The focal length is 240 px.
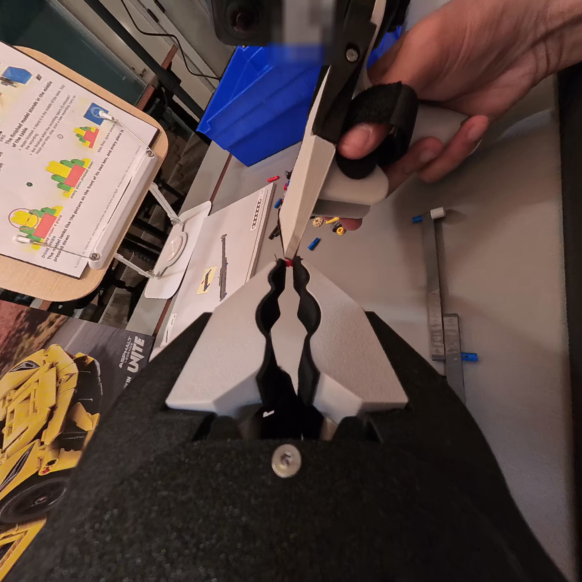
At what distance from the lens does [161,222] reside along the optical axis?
2.674m

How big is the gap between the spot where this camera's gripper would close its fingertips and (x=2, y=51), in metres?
0.559

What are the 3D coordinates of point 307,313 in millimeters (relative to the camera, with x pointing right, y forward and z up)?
(7, 103, -10)

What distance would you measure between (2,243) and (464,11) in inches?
20.41

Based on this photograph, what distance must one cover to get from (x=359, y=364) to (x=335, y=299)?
0.034 m

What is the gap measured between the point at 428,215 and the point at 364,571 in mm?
214

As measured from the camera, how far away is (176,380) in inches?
2.75

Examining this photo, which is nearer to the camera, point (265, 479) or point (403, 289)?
point (265, 479)

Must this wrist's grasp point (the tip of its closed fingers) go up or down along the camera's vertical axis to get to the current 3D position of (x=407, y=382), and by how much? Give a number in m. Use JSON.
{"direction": "down", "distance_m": 0.041}

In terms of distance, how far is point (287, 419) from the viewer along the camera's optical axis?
201 mm

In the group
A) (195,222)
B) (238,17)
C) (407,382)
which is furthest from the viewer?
(195,222)

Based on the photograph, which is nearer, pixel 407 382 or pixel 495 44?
pixel 407 382

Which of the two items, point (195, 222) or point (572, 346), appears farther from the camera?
point (195, 222)

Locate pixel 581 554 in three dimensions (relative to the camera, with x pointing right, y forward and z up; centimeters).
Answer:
(11.8, 9.9, -10.7)

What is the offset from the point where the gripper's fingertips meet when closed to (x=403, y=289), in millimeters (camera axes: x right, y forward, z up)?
(90, 41, -13)

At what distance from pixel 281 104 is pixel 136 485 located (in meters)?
0.404

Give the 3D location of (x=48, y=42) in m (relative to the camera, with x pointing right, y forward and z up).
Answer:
(-2.981, 3.000, 3.052)

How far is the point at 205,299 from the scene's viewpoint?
14.67 inches

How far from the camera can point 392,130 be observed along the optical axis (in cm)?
13.2

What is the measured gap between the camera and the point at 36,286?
337 mm

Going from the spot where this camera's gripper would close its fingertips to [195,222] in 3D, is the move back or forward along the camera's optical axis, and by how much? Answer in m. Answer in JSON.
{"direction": "forward", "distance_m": 0.374}

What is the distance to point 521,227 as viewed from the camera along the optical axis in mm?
160

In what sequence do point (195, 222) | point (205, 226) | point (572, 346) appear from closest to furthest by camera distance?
point (572, 346)
point (205, 226)
point (195, 222)

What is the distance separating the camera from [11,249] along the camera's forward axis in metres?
0.329

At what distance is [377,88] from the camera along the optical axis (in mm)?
123

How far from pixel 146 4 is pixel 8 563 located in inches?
226.87

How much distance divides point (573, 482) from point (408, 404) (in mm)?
122
